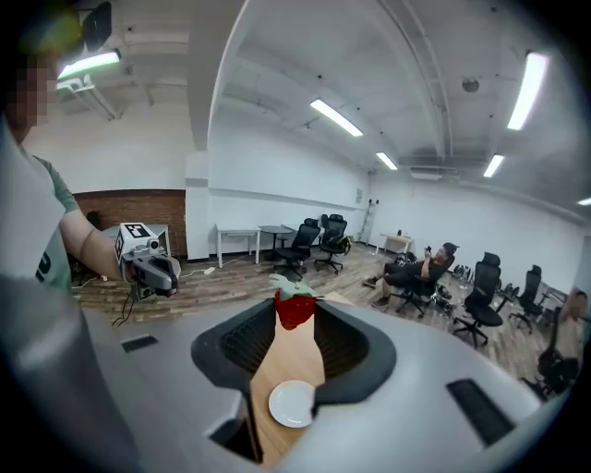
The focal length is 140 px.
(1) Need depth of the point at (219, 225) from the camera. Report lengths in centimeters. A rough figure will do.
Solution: 262 cm
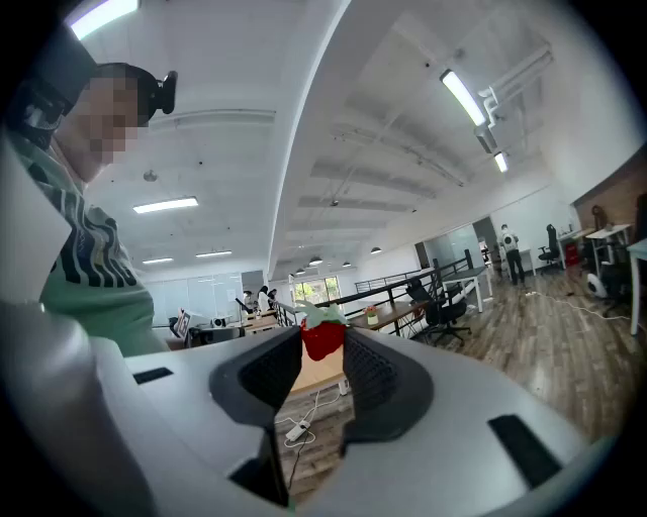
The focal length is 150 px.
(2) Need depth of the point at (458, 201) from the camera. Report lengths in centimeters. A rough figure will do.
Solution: 453 cm
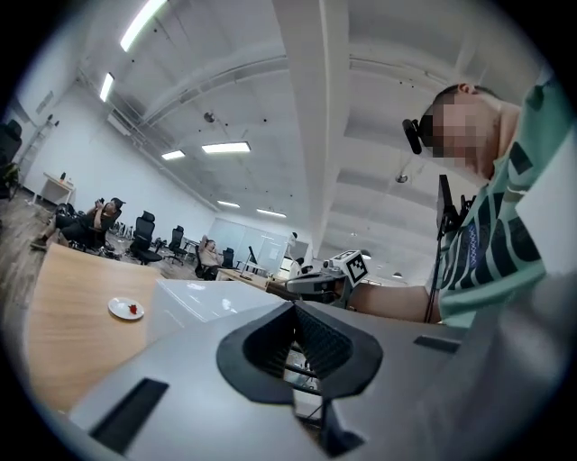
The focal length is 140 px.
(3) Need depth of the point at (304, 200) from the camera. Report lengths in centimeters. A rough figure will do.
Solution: 498 cm
